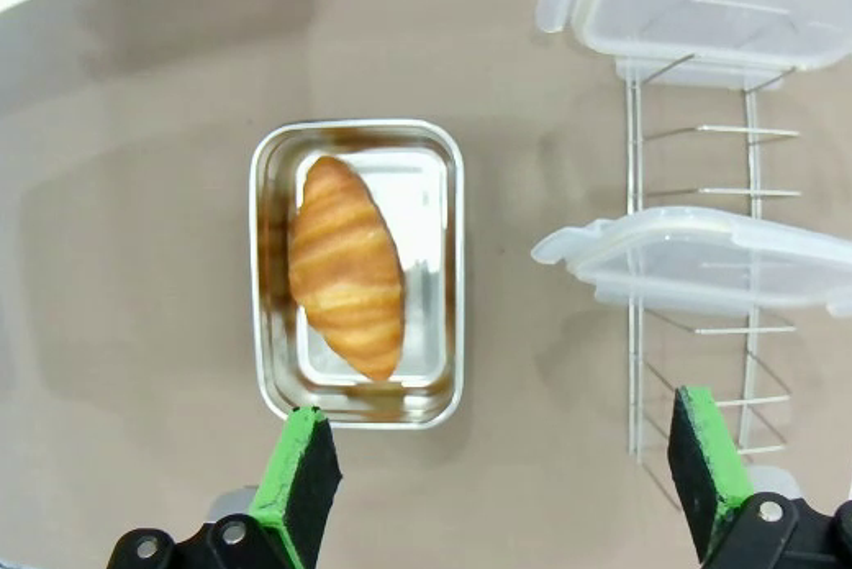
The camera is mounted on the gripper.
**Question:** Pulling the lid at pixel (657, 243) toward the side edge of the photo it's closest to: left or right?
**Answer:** right

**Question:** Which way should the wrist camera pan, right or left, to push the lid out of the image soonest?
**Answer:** left

